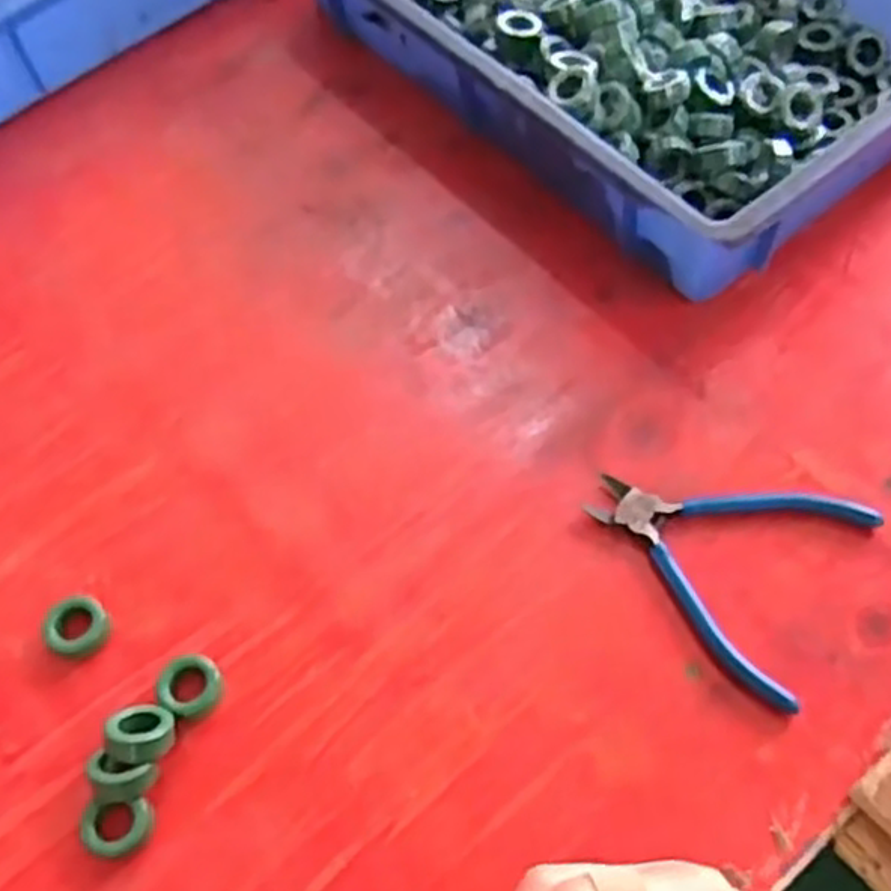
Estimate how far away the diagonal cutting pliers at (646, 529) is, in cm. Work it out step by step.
Opposite edges: (603, 473), (796, 714)
Real span parallel to the image plane ≈ 16.2 cm
Apparent span = sqrt((796 - 603)^2 + (714 - 473)^2) = 309 px
Focal length ≈ 980 px
Distance from the camera = focal length * real span / apparent span = 980 * 16.2 / 309 = 51.4 cm
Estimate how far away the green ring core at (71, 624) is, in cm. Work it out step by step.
Opposite edges: (40, 628), (111, 628)
Real span parallel to the image plane ≈ 3.6 cm
Apparent span = 111 - 40 = 71 px
Distance from the camera = focal length * real span / apparent span = 980 * 3.6 / 71 = 49.7 cm
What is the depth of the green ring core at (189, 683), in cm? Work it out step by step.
Opposite edges: (154, 688), (223, 688)
Real span parallel to the image plane ≈ 3.4 cm
Apparent span = 223 - 154 = 69 px
Distance from the camera = focal length * real span / apparent span = 980 * 3.4 / 69 = 48.3 cm
